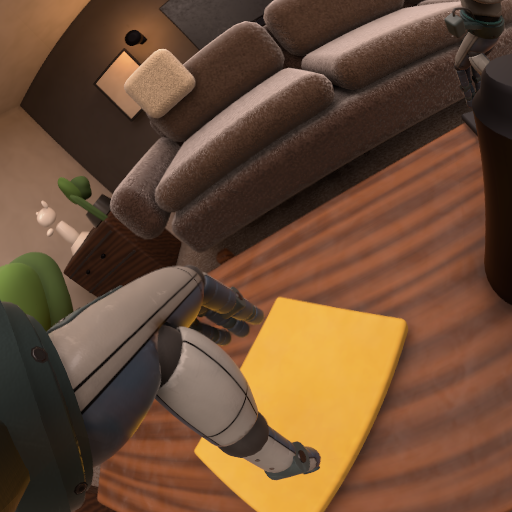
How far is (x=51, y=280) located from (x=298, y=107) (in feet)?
3.25

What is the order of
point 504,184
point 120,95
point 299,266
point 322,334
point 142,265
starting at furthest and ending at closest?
1. point 120,95
2. point 142,265
3. point 299,266
4. point 322,334
5. point 504,184

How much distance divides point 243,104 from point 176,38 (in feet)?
7.53

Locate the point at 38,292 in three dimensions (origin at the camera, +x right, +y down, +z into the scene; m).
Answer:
(-0.410, 0.069, 0.377)

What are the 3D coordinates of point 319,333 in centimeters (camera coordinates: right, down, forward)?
(8.6, 10.5, 34.1)

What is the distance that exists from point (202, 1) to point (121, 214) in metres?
2.75

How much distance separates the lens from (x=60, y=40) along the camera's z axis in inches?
77.42

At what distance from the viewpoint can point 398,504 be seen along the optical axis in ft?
0.53

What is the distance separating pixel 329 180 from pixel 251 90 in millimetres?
760

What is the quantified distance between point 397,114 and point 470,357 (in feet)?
3.42

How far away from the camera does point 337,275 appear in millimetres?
420

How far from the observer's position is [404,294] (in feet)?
1.06

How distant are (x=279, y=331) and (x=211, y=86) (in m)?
1.57

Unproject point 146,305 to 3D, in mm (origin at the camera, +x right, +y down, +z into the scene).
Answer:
(-35, 16, 79)

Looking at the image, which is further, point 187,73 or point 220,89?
point 220,89

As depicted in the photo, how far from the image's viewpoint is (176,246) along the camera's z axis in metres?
2.29

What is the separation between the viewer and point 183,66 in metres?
1.26

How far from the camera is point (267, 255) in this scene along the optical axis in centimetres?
57.0

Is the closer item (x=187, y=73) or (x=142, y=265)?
(x=187, y=73)

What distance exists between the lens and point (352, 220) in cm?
47.2

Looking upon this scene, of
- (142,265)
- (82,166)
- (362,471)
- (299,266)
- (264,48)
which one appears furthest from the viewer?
(82,166)

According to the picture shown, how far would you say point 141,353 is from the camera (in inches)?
2.50

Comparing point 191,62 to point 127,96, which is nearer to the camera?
point 191,62
